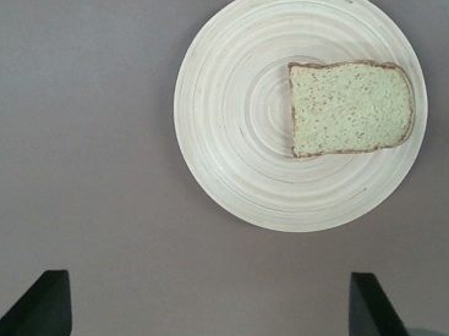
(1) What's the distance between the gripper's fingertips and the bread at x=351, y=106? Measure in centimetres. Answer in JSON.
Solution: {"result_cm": 43.4}
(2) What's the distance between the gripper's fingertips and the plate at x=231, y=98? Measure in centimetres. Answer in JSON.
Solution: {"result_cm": 43.9}
